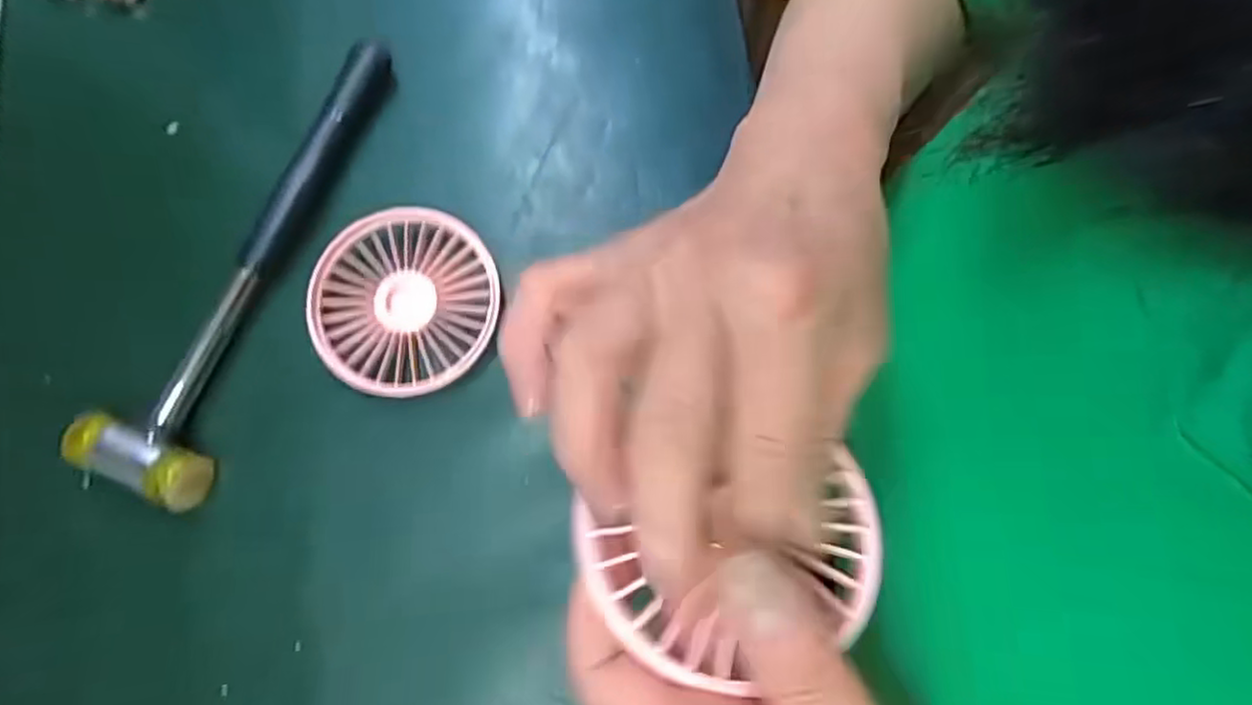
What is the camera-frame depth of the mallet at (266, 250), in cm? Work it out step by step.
Opposite edges: (391, 77), (85, 485)
True size parallel to the image plane ≈ 24.9 cm
Apparent size = √((391 - 85)² + (485 - 77)²) = 510 px
Focal length ≈ 690 px
Distance from the camera = focal length · true size / apparent size = 690 · 24.9 / 510 = 33.7 cm
